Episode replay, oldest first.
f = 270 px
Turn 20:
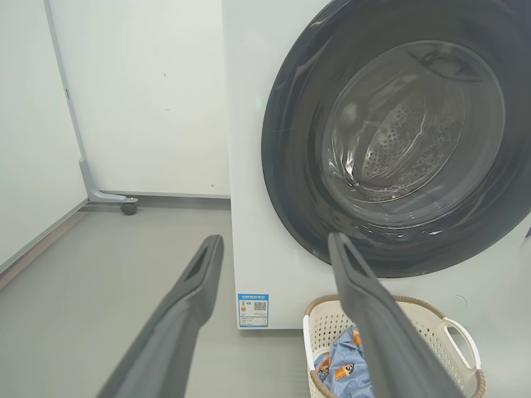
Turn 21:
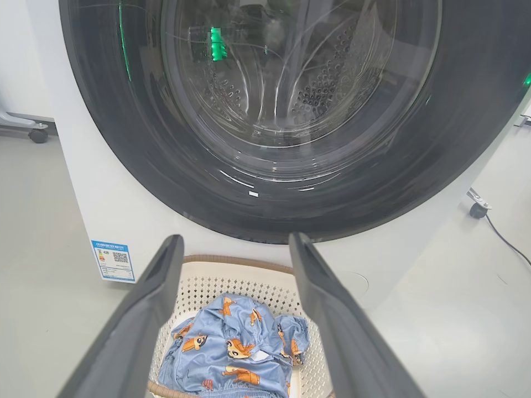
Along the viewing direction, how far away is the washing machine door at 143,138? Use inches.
12.9
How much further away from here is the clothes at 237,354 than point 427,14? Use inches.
3.3
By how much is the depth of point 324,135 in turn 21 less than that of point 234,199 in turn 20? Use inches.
2.9
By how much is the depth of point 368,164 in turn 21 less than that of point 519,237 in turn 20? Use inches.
5.7
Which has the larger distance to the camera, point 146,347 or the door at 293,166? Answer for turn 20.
door at 293,166
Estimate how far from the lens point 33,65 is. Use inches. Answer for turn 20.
33.0
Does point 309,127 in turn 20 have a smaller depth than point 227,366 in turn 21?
no
